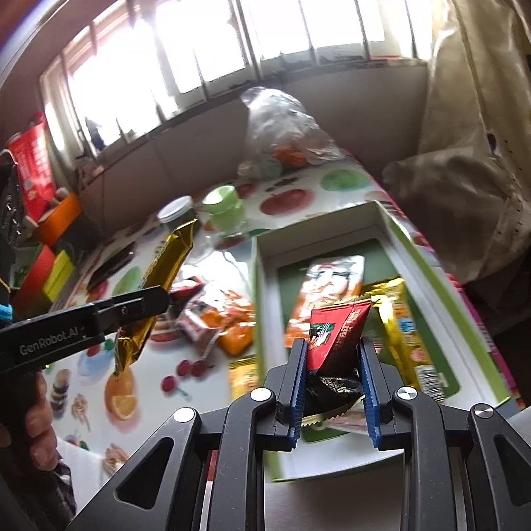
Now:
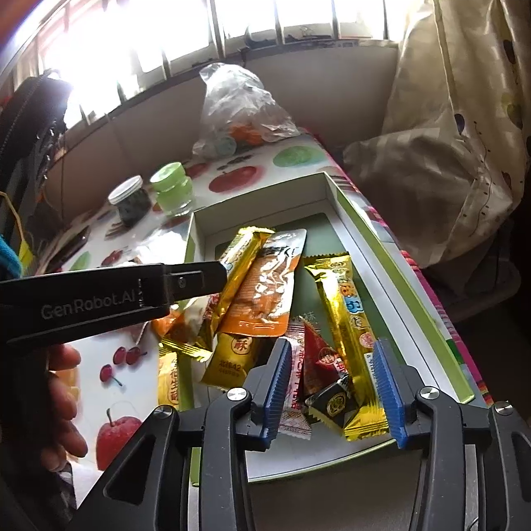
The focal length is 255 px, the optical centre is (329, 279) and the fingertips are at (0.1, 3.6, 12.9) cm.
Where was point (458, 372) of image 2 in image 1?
[497, 381]
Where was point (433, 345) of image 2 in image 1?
[478, 358]
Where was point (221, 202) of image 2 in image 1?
[281, 228]
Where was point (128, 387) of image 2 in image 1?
[194, 396]
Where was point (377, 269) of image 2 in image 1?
[428, 292]
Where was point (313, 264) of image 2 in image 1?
[371, 291]
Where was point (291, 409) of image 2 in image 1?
[361, 410]
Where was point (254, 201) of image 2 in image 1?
[311, 227]
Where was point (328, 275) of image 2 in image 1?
[383, 300]
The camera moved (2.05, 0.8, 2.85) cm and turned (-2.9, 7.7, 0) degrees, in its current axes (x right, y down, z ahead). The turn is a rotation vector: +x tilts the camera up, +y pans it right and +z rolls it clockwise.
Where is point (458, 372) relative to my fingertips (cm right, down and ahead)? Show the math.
Same point in image 1: (497, 381)
Lens distortion: too large to triangulate
Estimated depth ≈ 10.9 cm
Right of the camera ≈ 6.4 cm
Down from the camera ≈ 4.6 cm
Offset = (right, down, depth) - fingertips = (6.4, 4.6, 10.9) - (0.1, 3.6, 12.9) = (6.3, 1.0, -2.0) cm
Between the fingers? no
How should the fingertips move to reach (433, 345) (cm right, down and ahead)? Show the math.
Same point in image 1: (478, 358)
Lens distortion: too large to triangulate
Estimated depth ≈ 13.0 cm
Right of the camera ≈ 5.8 cm
Down from the camera ≈ 3.7 cm
Offset = (right, down, depth) - fingertips = (5.8, 3.7, 13.0) - (0.1, 3.6, 12.9) = (5.7, 0.1, 0.1) cm
Between the fingers? no
